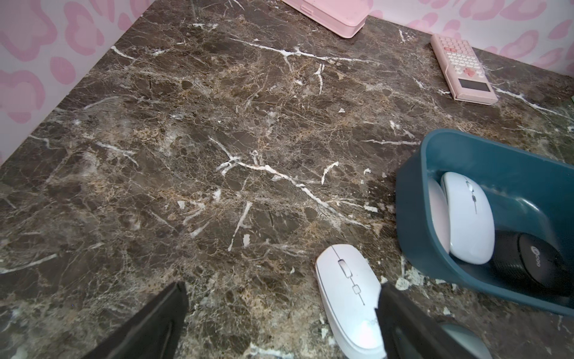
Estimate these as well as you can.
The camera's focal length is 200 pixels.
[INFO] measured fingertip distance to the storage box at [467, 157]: 0.304 metres
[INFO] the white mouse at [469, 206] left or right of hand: right
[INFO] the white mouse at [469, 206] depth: 0.242 metres
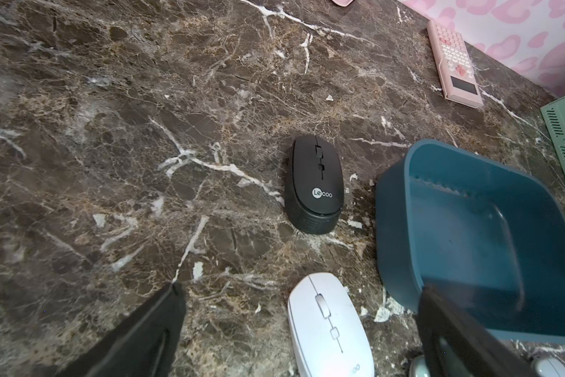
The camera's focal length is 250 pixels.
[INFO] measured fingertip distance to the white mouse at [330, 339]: 0.127 metres
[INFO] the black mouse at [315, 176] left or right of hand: right
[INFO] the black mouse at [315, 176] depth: 0.235 metres
